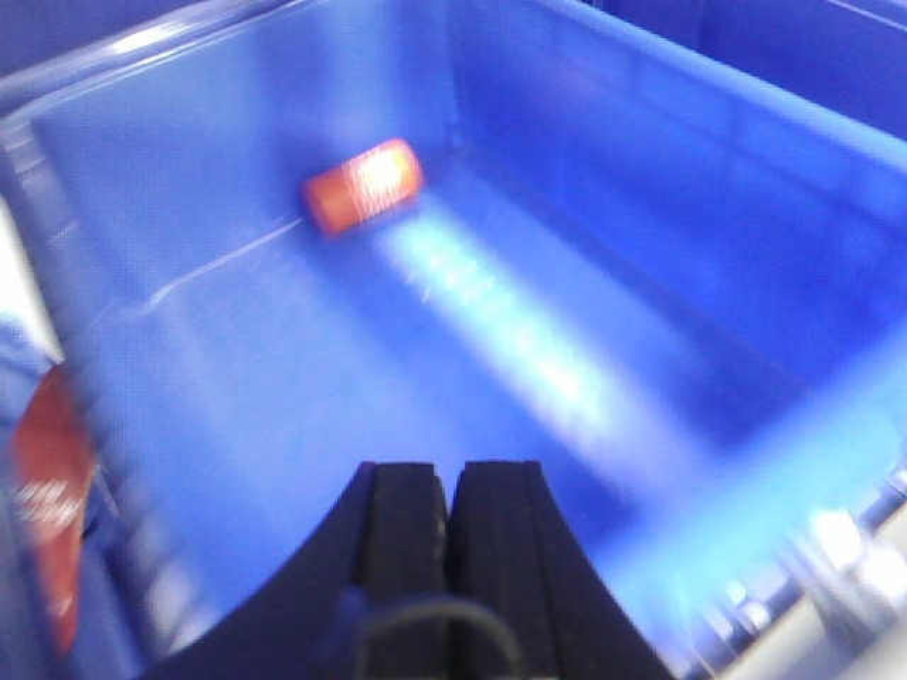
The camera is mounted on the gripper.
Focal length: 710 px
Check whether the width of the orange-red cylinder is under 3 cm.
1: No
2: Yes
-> 1
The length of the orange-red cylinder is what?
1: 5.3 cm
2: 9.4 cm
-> 2
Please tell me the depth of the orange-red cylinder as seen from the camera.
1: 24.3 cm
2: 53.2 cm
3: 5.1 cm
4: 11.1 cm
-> 2
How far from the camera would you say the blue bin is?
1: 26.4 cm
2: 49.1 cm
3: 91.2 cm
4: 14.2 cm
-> 2
